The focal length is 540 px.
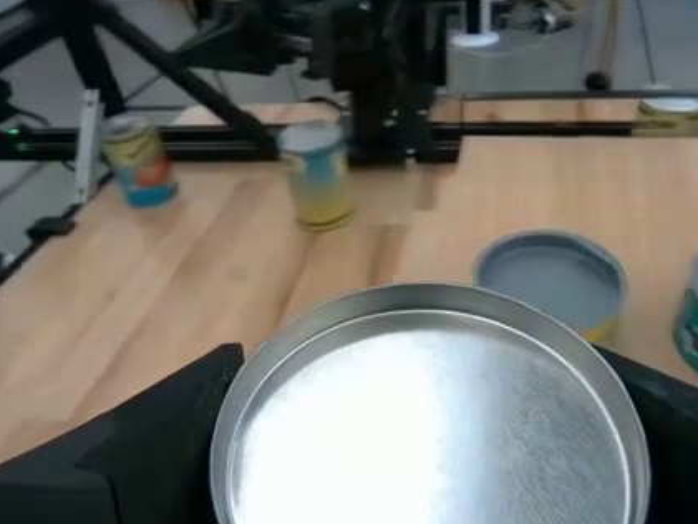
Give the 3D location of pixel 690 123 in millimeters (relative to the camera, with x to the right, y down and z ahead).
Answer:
(320, -130, 495)

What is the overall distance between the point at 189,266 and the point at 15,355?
0.177 metres

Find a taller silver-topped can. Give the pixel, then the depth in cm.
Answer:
(426,426), 9.5 cm

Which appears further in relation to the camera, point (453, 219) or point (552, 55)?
point (552, 55)

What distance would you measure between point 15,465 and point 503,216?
293mm

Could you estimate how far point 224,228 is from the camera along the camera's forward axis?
2.018 ft

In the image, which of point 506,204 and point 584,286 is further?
point 506,204

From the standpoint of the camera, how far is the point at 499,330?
0.105 m

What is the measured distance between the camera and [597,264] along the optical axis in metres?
0.235

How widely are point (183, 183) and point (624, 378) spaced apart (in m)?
0.688

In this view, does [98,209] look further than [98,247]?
Yes

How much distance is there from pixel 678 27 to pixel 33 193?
357.5 cm

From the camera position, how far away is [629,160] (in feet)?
1.144

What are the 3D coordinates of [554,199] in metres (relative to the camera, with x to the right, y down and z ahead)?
(0.126, -0.038, 0.326)

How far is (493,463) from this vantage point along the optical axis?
3.49 inches

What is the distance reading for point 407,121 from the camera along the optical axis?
677mm

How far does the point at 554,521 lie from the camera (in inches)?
3.17

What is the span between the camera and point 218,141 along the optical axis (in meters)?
0.759
